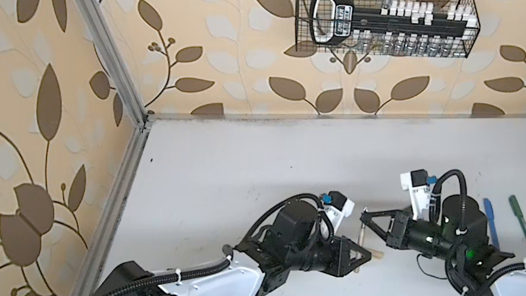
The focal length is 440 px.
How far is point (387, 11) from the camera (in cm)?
83.2
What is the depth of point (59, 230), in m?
0.909
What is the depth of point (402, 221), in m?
0.746
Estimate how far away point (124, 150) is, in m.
1.212
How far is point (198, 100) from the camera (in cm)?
123.1
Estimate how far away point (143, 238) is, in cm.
100.2
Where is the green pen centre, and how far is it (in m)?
(513, 200), 1.046 m
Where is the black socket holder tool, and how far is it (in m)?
(333, 18), 0.850 m
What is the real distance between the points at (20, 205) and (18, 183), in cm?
4.0
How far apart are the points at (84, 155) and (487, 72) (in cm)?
100.5
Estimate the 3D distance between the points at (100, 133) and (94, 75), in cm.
14.0
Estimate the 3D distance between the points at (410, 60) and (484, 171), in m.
0.340
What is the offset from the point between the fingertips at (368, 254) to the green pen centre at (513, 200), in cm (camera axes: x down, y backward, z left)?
-8.4, -20.9, -36.9
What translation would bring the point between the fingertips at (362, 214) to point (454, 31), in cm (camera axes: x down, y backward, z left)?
-35.3, -1.3, -18.1
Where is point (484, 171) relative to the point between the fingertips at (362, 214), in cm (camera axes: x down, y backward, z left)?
-7.7, -27.4, -33.6
